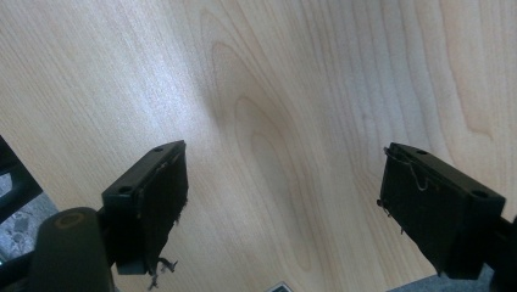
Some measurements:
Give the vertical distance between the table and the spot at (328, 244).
0 mm
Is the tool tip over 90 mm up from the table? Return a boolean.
false
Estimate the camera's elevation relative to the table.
143 mm
